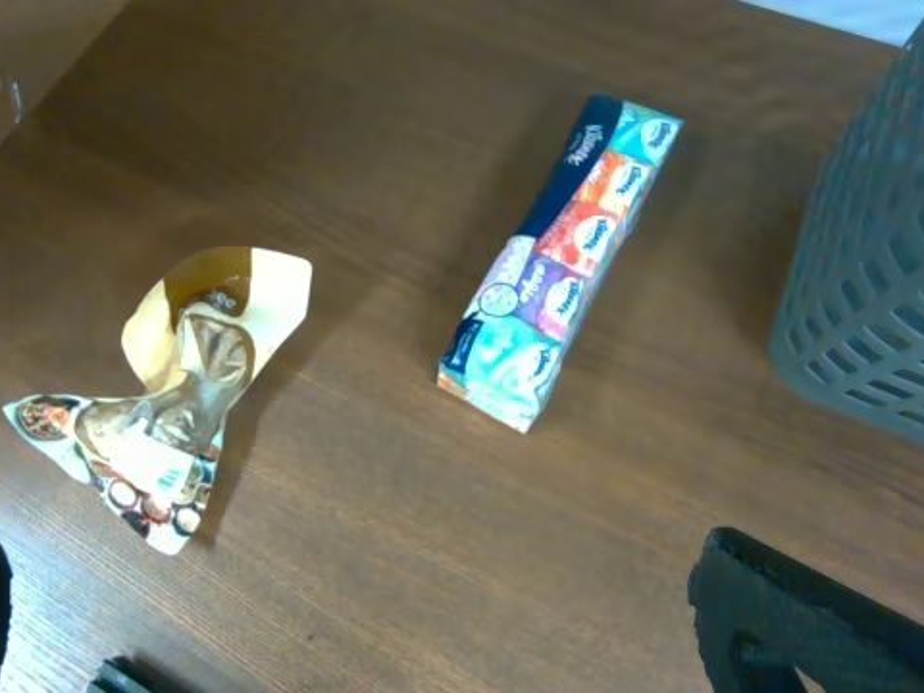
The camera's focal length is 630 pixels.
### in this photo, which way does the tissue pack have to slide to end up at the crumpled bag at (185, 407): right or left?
left

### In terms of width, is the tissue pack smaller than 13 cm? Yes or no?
yes

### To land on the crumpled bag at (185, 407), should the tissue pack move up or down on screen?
down

